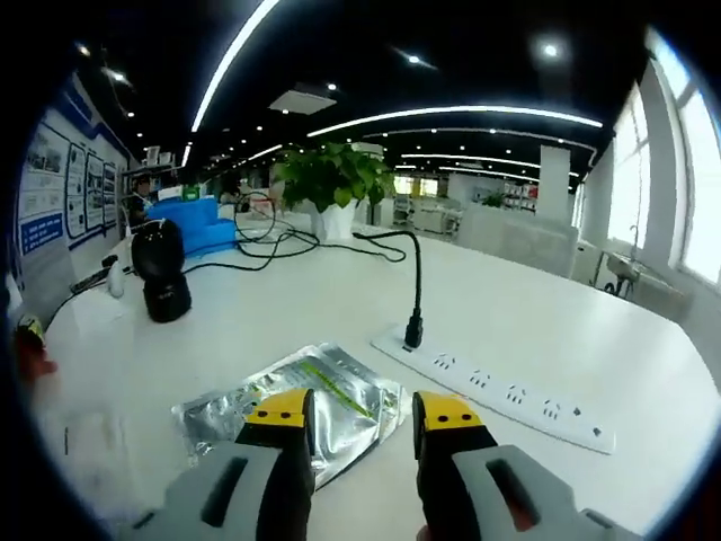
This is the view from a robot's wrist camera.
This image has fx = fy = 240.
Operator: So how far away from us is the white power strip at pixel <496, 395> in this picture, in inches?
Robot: 7.2 inches or so.
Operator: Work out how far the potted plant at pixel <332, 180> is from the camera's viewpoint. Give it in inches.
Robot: The depth is 24.0 inches.
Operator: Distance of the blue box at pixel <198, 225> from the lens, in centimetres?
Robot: That's 47.8 centimetres.
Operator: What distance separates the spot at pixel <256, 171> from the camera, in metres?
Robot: Roughly 5.183 metres from the viewpoint.
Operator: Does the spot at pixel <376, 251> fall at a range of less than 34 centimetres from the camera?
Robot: No.
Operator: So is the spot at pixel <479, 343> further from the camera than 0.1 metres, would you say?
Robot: Yes.
